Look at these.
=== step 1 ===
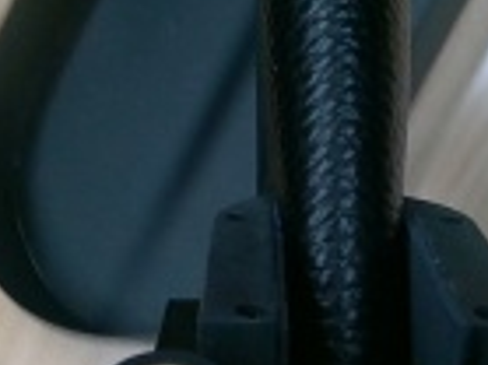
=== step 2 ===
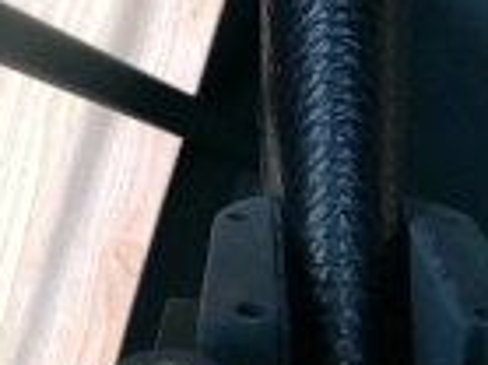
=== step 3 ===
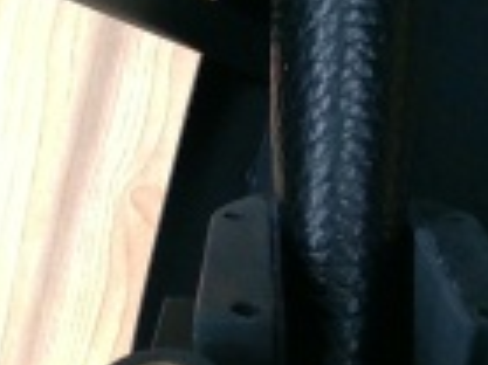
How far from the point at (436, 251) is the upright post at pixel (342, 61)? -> ~0.029 m
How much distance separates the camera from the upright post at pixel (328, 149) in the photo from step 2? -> ~0.103 m
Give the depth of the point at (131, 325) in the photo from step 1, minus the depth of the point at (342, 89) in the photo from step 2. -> 0.171 m
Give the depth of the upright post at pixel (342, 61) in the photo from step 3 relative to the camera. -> ~0.103 m
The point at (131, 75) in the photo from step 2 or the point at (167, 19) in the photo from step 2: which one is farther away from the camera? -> the point at (167, 19) in the photo from step 2
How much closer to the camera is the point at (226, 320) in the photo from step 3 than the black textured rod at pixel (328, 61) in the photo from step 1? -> 0.027 m
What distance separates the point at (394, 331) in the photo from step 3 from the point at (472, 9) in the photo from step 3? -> ~0.106 m
